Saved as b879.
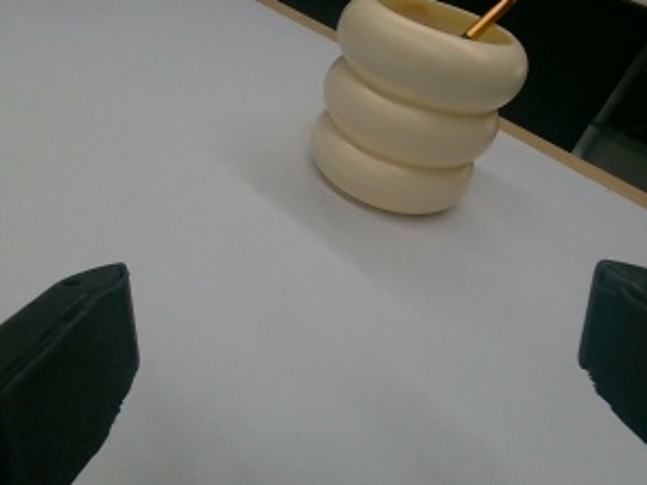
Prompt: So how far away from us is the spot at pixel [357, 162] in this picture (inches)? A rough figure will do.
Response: 10 in

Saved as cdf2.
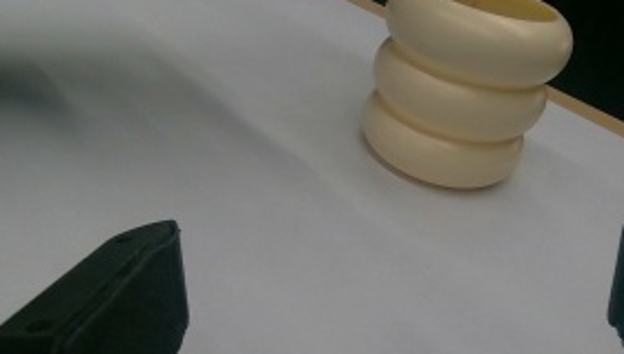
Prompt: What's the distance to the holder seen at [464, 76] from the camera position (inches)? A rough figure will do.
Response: 9 in

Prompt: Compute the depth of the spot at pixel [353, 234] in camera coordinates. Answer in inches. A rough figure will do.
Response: 9 in

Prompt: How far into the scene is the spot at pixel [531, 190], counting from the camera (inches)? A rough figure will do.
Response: 12 in

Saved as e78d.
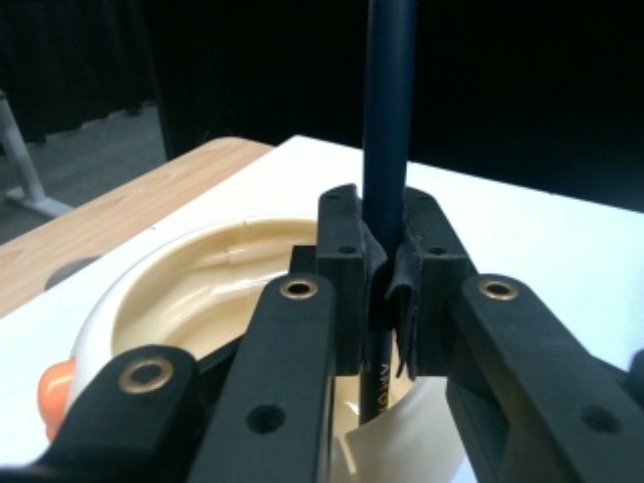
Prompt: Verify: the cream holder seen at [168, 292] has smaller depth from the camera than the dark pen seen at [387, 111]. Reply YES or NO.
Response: NO

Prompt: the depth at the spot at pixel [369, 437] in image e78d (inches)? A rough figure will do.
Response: 3 in

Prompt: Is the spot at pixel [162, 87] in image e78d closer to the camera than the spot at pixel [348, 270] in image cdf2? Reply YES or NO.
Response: NO

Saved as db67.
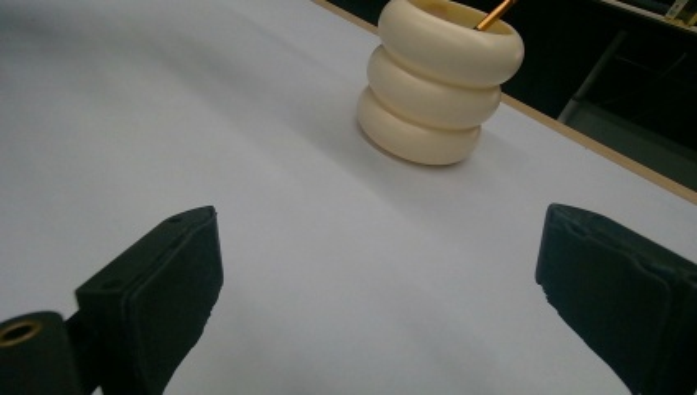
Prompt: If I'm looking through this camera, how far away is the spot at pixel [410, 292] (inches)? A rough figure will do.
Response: 7 in

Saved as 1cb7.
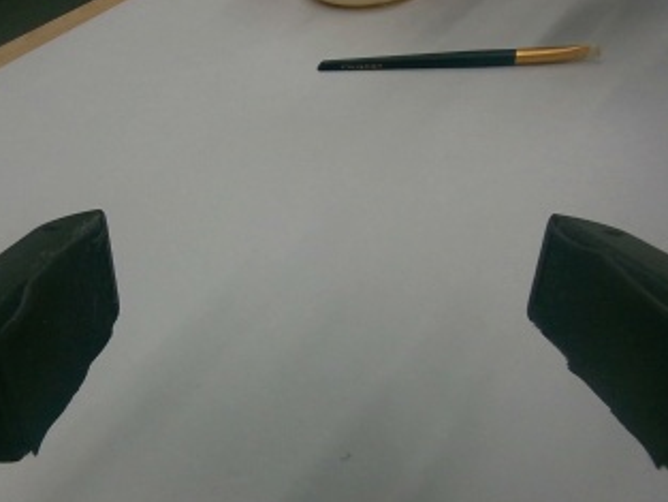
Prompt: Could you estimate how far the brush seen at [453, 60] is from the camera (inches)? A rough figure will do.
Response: 11 in

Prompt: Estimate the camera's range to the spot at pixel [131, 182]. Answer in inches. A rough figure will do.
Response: 9 in

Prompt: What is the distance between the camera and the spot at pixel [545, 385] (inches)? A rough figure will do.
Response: 6 in

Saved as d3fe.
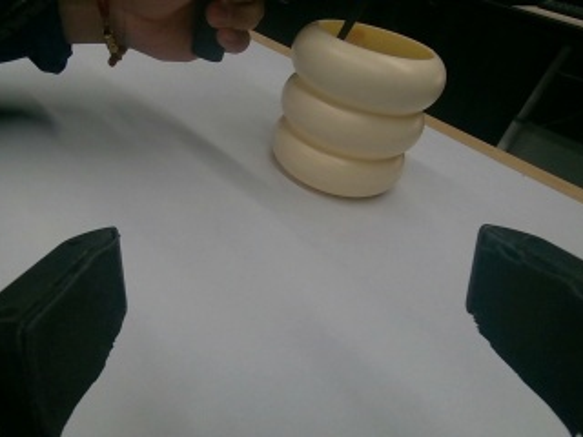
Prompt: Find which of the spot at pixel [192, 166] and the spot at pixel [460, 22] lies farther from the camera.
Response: The spot at pixel [460, 22]

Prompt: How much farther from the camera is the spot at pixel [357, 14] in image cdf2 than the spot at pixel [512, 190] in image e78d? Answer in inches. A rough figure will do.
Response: 7 in

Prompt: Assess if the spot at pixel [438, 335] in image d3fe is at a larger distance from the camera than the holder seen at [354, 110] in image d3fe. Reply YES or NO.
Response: NO

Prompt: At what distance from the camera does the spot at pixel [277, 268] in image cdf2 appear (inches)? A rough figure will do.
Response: 8 in

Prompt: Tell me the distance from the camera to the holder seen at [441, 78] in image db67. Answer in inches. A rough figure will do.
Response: 9 in

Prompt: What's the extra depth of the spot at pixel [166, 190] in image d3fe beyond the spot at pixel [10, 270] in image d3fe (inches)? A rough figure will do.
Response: 3 in

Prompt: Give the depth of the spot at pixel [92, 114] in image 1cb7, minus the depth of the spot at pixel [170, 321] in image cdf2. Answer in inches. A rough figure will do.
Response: 8 in

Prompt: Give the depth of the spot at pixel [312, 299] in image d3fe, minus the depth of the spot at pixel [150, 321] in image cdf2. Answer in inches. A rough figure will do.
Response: 5 in

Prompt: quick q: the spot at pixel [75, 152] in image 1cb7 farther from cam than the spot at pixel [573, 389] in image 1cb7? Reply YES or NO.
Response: YES

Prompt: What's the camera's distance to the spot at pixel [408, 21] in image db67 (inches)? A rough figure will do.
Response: 9 in

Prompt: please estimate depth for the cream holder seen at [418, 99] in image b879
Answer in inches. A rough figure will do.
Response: 9 in

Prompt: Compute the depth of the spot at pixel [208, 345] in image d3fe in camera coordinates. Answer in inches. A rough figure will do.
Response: 7 in

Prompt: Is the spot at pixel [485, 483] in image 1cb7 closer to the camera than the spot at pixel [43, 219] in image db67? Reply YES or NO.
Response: YES

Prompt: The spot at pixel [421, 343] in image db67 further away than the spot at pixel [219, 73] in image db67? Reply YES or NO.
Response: NO

